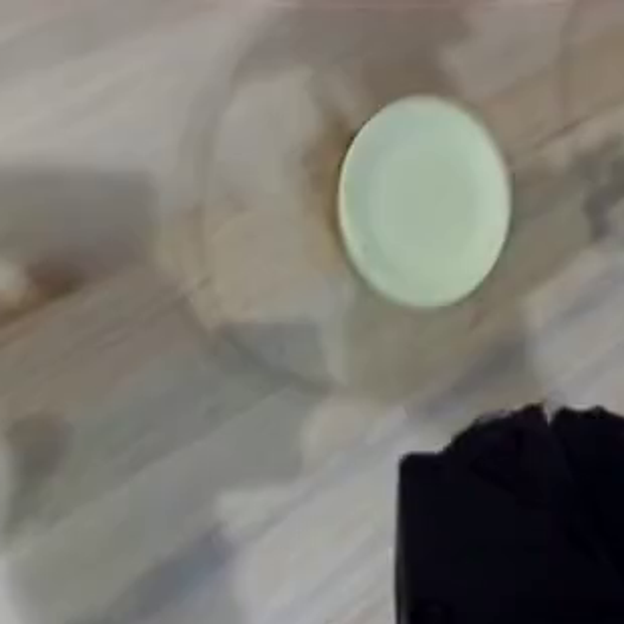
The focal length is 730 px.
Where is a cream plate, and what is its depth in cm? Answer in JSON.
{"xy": [425, 202], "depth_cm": 42.3}
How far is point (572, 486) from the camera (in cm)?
16.1
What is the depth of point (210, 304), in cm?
37.4
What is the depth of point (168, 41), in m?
0.351
